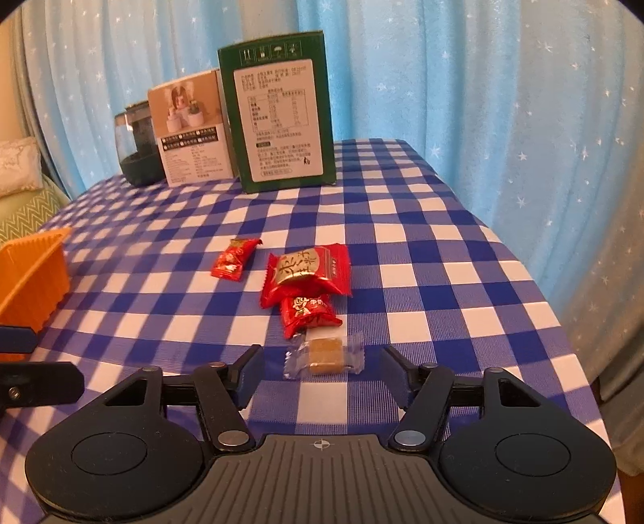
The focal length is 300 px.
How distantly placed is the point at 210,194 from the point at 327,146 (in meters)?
0.175

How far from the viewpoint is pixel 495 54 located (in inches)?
15.56

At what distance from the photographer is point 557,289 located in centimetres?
71.4

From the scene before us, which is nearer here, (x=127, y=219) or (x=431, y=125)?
(x=127, y=219)

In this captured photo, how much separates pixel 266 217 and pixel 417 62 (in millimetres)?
456

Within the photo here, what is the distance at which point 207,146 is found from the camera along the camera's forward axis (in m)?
0.418

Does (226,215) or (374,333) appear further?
(226,215)

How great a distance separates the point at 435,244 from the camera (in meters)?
0.260

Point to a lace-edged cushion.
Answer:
(17,165)

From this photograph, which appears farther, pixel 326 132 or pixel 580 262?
pixel 580 262

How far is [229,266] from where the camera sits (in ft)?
0.832

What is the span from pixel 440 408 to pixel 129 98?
1.078m

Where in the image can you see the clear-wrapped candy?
(324, 355)

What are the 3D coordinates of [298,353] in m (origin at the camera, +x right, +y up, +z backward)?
(-0.014, -0.046, -0.182)

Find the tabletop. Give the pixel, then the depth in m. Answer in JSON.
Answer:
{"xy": [402, 225], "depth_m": 0.285}

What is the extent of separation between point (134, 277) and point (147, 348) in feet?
0.350

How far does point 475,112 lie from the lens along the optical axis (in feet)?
1.650

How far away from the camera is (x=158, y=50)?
553 mm

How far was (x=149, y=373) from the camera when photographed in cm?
7.9

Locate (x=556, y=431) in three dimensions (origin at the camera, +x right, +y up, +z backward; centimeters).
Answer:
(5.5, -3.6, -4.7)
